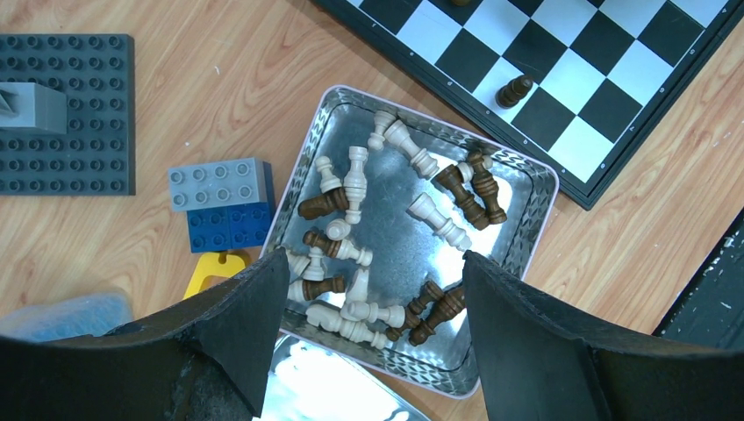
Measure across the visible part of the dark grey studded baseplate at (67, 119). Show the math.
Physical size ≈ 12.6 cm
Edge pixels: (67, 34), (67, 195)
Size in pixels = 195 - 34 = 161 px
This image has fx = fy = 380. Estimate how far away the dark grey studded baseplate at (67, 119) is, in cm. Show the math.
Depth = focal length × physical size / size in pixels = 380 × 12.6 / 161 = 29.7 cm
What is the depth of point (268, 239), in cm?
25.6
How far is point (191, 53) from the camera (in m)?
0.305
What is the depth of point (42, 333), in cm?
24.1
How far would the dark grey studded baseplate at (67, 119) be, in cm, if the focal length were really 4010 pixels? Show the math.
Depth = focal length × physical size / size in pixels = 4010 × 12.6 / 161 = 313.8 cm
